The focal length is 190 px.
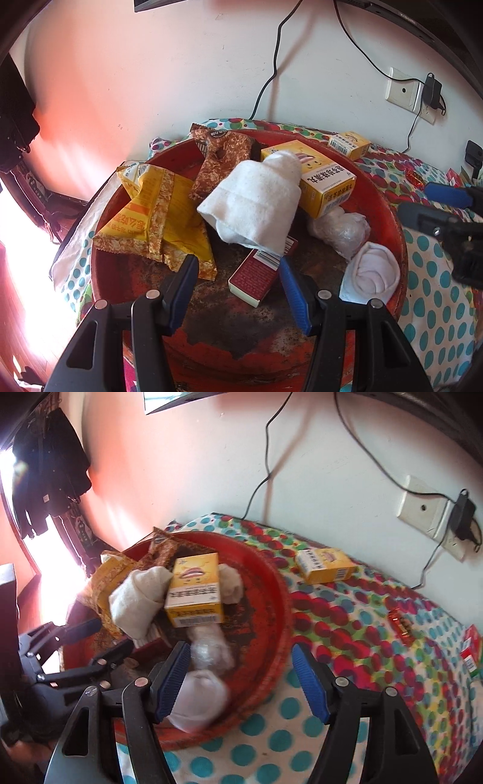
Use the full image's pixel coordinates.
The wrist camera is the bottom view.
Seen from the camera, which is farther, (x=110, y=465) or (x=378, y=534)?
(x=110, y=465)

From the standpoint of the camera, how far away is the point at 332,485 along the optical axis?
0.26 m

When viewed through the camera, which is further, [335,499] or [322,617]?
[335,499]

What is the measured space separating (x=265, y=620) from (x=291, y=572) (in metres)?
0.10

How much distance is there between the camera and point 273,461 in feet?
0.94

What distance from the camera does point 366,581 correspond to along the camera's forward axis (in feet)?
0.90

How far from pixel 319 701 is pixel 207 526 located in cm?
39.4

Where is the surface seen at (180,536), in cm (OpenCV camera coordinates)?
(-11.0, -10.8, 31.2)

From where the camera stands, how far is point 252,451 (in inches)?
11.42

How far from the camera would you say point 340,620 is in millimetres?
227

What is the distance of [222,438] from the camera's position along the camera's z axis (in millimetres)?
294

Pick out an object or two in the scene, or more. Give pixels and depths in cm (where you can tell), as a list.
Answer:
- polka-dot cloth [361,633]: 21.1 cm
- red-and-green pack [471,651]
- small yellow box [326,565]: 25.6 cm
- wall socket [423,513]
- sock [199,697]: 12.9 cm

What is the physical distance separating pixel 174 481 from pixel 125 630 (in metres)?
0.49

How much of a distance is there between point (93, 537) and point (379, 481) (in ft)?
7.90

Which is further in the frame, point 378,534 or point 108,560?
point 378,534

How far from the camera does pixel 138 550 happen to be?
0.30m

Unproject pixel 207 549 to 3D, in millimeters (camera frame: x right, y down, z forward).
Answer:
(-51, -72, 275)

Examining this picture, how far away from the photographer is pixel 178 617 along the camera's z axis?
16.7 cm
